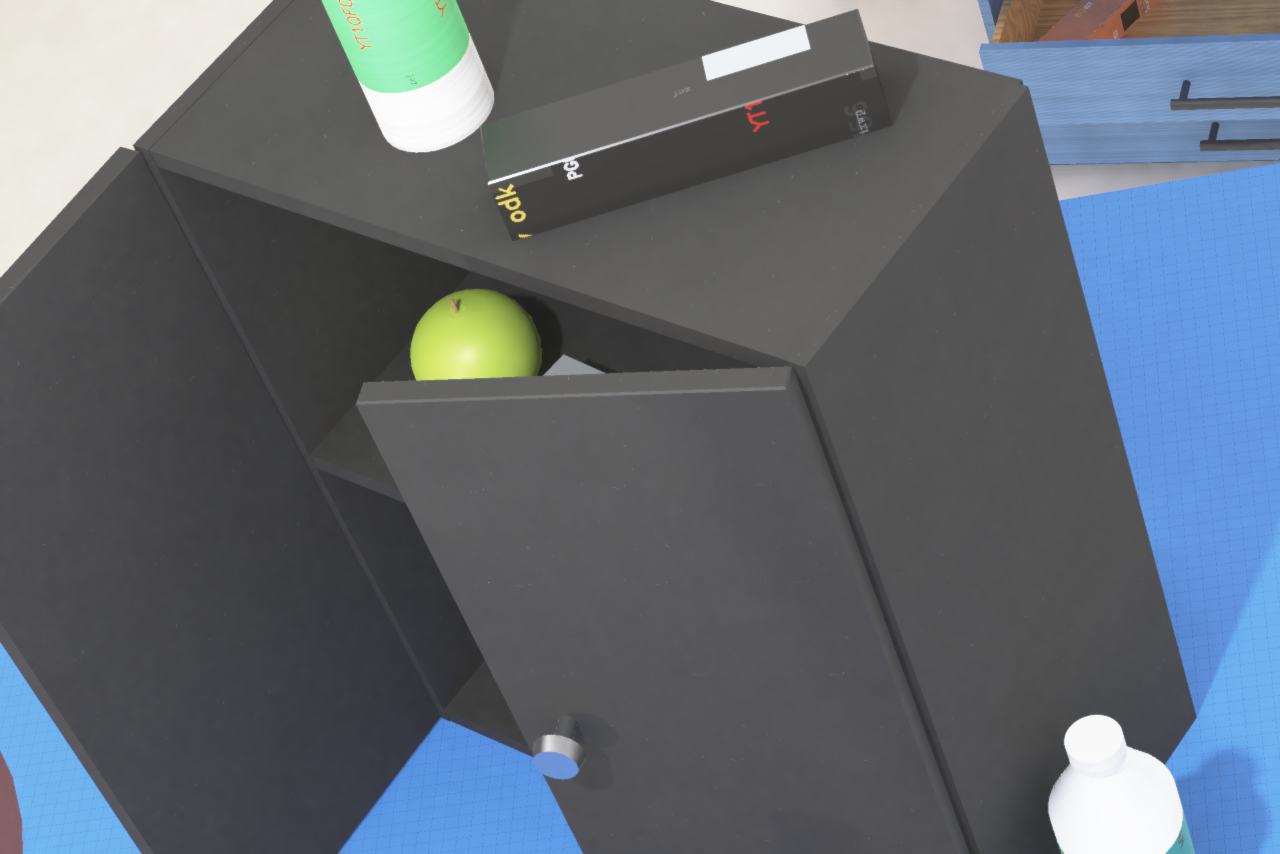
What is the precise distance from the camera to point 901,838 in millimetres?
1713

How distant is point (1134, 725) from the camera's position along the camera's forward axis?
1832 mm

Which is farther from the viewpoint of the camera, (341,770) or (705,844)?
(341,770)

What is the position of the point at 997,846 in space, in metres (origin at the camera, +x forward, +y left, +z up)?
(1.743, -0.189, -0.222)

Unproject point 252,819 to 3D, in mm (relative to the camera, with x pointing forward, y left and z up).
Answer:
(1929, 227, -230)

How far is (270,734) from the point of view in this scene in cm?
192.2

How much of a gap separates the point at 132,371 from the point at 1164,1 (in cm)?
184.2

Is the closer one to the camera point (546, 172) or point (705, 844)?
point (546, 172)

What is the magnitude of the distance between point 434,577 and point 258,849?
0.643 feet

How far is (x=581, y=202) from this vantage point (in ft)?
5.149

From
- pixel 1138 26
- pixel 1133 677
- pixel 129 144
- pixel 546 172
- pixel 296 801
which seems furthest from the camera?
pixel 129 144

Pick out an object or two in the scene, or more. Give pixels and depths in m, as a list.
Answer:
- box (684, 125): 1.544 m

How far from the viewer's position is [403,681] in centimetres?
201.4

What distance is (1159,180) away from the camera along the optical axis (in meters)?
3.373

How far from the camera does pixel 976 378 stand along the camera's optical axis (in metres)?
1.589

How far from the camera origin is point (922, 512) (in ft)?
5.199

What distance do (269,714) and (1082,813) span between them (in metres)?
0.496

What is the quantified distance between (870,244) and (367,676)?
1.946 feet
